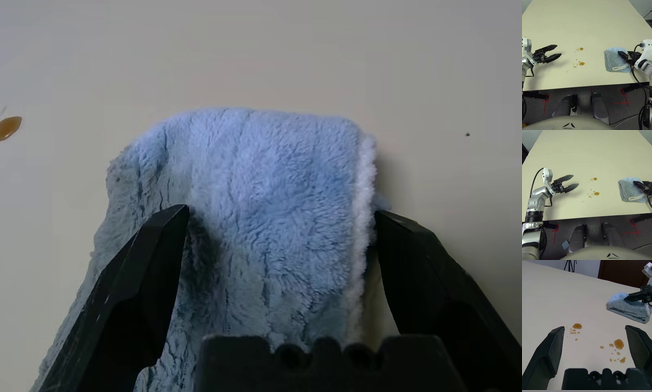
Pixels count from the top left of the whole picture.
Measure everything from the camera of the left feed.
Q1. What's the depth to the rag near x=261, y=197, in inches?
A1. 4.6

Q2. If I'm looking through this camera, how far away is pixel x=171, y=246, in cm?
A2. 10.1

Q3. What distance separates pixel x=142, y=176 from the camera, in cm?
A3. 13.3

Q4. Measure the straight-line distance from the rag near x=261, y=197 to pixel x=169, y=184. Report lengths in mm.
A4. 40

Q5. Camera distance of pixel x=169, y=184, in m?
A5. 0.132

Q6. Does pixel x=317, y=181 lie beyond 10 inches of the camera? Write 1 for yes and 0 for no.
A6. 0

